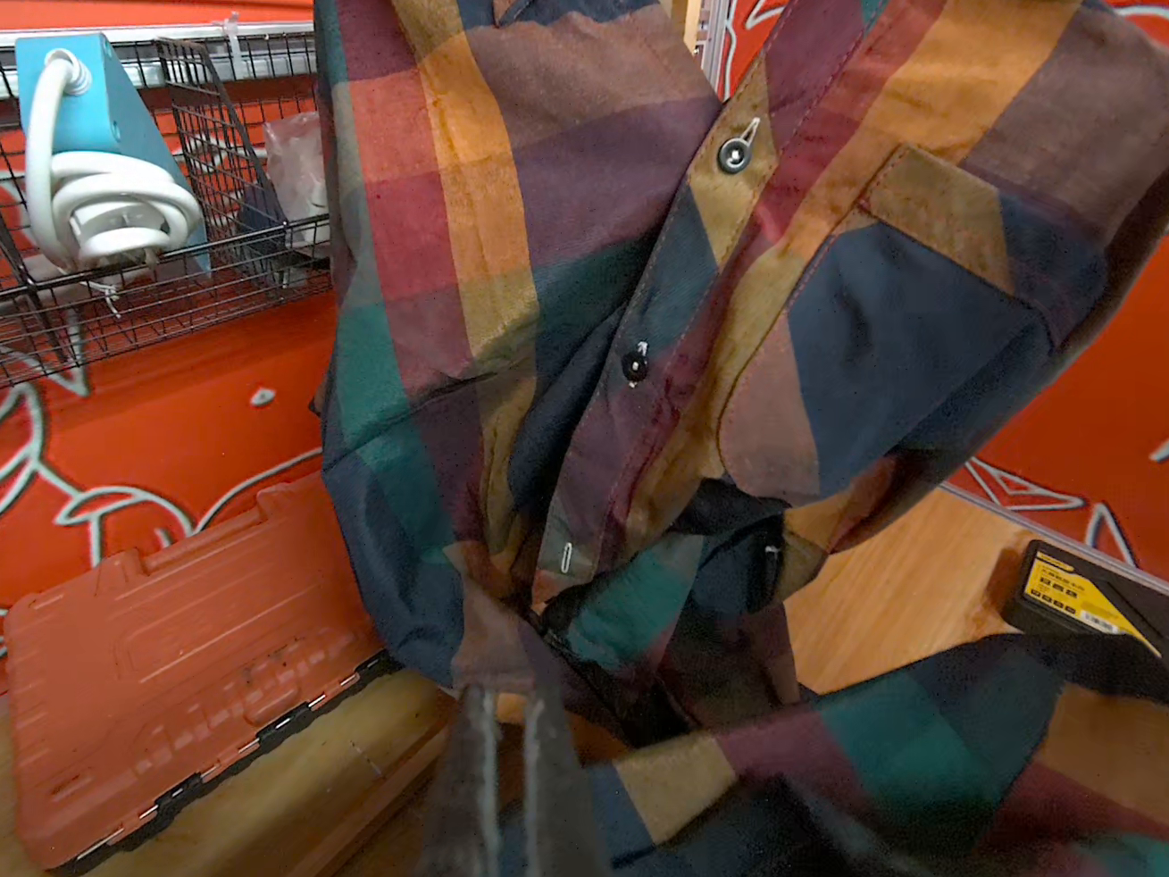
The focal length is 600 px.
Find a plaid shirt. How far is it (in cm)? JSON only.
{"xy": [695, 321], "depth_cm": 24.5}
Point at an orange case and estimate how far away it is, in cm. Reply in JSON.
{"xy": [182, 653], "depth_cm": 40.3}
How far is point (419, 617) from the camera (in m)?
0.32
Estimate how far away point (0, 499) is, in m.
0.42
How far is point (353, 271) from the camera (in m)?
0.28
